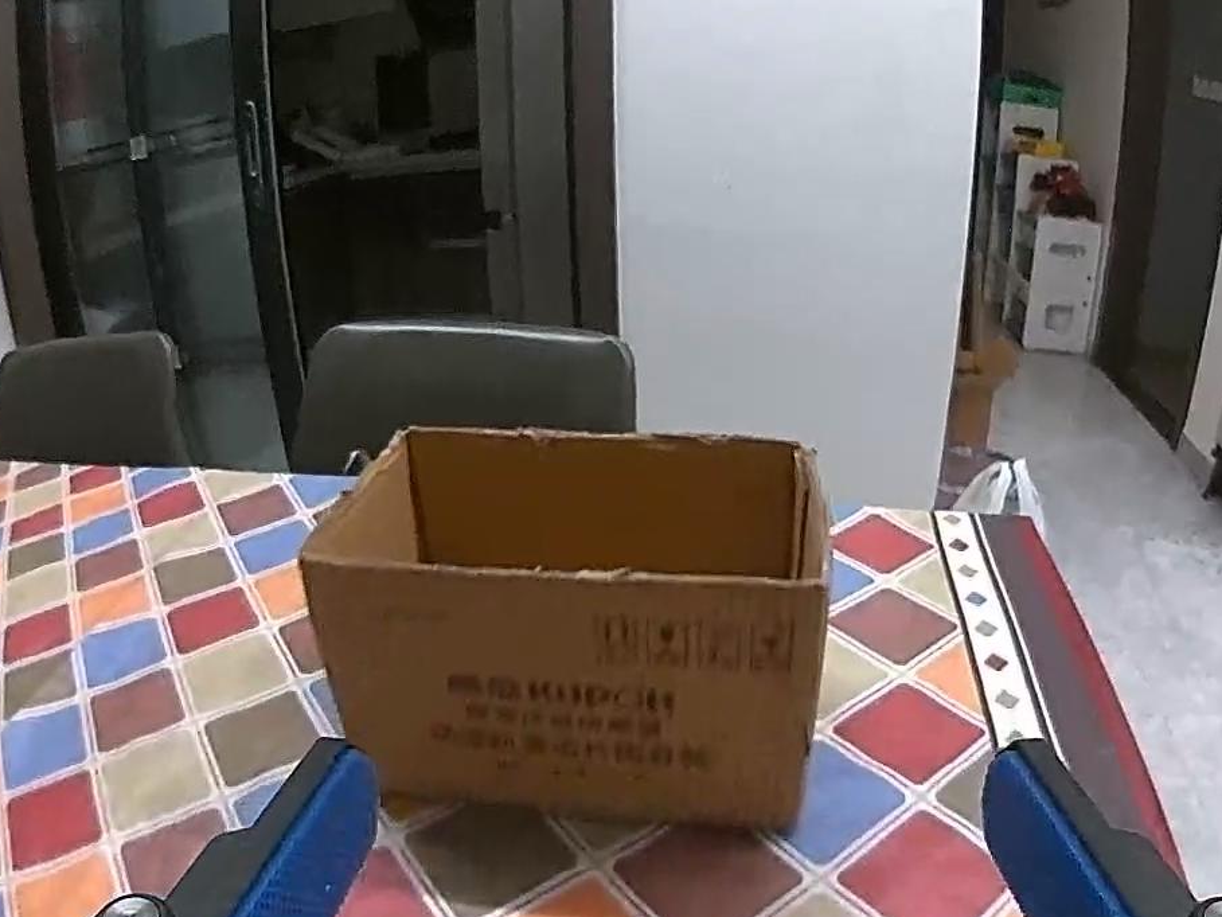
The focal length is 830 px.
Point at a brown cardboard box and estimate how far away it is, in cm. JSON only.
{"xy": [545, 621], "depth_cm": 33.6}
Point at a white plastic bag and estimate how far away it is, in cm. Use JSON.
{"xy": [1000, 487], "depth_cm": 153.5}
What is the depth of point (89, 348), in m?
0.837
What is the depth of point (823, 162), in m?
1.252
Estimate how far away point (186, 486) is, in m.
0.725
